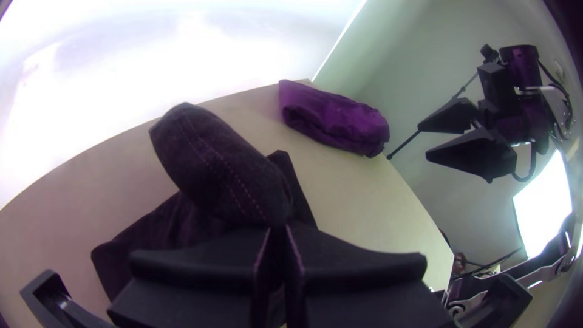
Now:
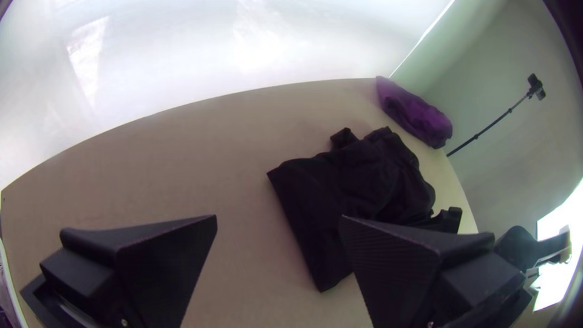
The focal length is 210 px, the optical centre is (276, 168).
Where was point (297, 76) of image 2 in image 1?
[184, 102]
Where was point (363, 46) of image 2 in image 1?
[264, 48]
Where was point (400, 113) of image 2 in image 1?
[310, 124]
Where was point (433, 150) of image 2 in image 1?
[368, 159]
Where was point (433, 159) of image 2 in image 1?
[370, 169]
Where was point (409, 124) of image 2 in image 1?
[326, 135]
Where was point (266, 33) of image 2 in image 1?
[123, 63]
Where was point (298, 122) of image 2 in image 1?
[150, 174]
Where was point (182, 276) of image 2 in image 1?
on the gripper
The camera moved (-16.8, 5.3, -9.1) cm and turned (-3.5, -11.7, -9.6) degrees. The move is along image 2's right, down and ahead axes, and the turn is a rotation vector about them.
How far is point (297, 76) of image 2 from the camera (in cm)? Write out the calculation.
Same point in image 1: (184, 102)
Lens distortion: too large to triangulate
Depth ≈ 60.6 cm
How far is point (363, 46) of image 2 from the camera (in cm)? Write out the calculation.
Same point in image 1: (264, 48)
Lens distortion: too large to triangulate
Depth ≈ 59.3 cm
